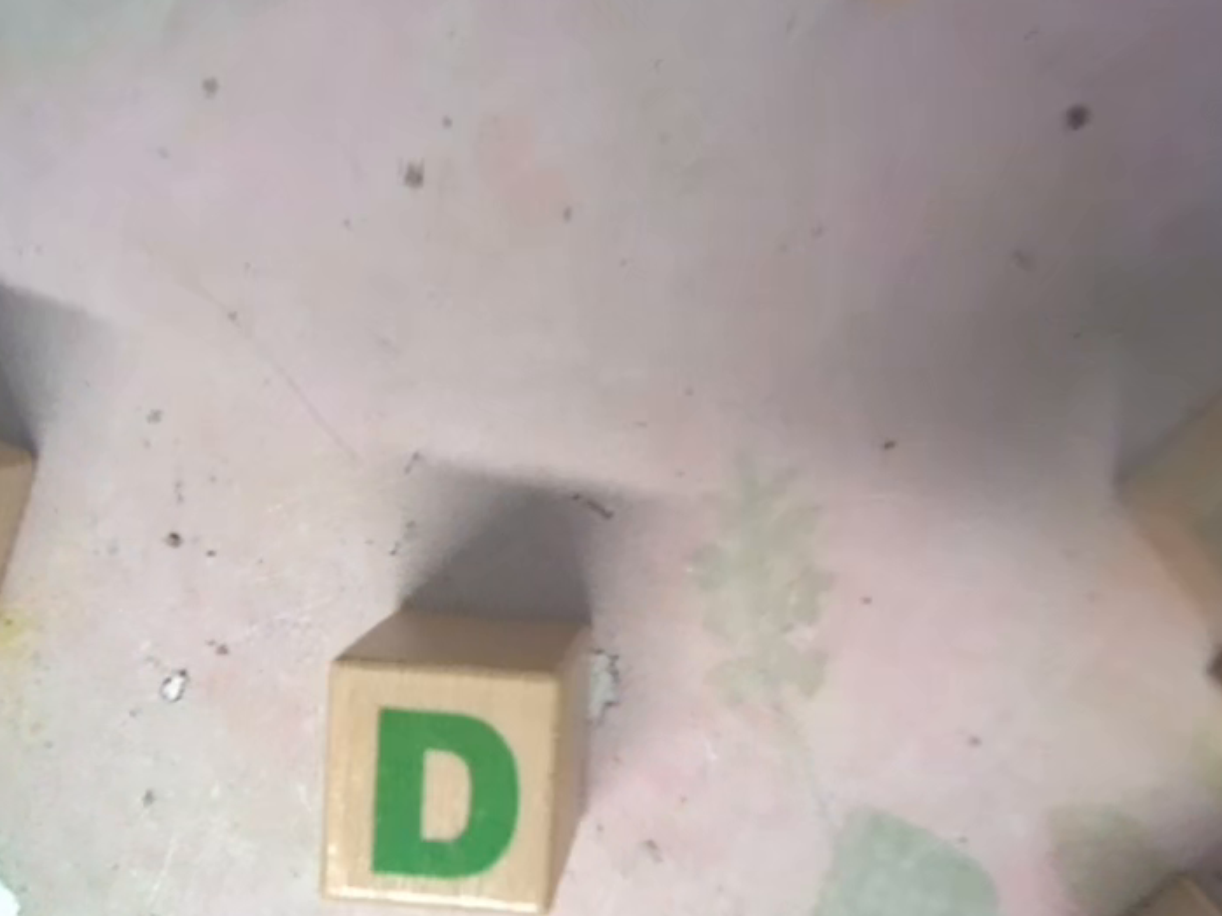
Q: One statement says the green letter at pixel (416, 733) is right of the image centre; another says it is left. Which should be accepted, the first or the second?
A: the second
Q: Would a gripper starting at the right edge of the image have more or less risk of hitting the green letter than one at the left edge?
A: less
